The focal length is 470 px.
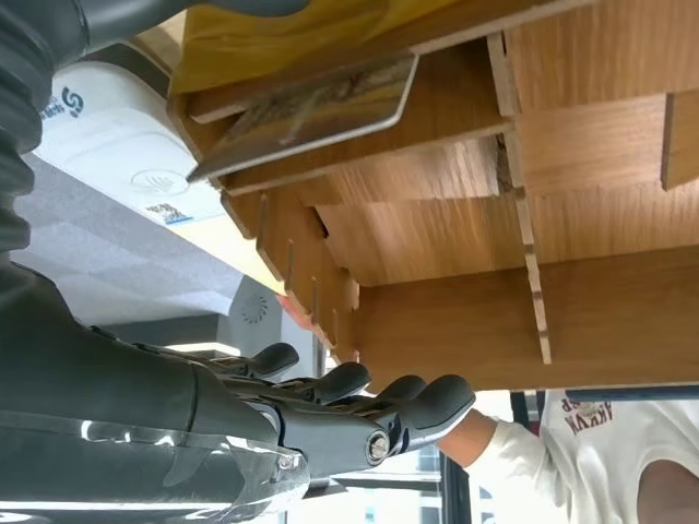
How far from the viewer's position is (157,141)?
0.23 metres

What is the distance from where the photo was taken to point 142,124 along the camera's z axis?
219mm

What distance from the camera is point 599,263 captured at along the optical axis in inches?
8.93

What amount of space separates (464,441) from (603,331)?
1.998 ft

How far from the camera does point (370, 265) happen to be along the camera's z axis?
25.7cm

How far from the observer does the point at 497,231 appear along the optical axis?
0.23 meters

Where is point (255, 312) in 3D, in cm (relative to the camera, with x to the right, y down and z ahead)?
(-27.8, 15.0, 138.3)

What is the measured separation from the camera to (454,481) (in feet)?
10.43

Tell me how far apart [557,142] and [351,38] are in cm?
8.6

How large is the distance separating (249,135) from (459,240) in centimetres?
13.7

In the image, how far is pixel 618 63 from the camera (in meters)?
0.14

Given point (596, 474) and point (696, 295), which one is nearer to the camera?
point (696, 295)

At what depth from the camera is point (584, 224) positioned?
21.3cm

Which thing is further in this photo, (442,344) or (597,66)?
(442,344)

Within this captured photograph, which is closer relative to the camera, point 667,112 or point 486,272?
point 667,112

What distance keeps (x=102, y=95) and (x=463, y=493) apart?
347.7cm

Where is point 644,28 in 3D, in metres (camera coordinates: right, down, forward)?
(0.084, -0.066, 0.134)

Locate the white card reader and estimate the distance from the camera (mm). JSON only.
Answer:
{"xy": [120, 154], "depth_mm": 239}
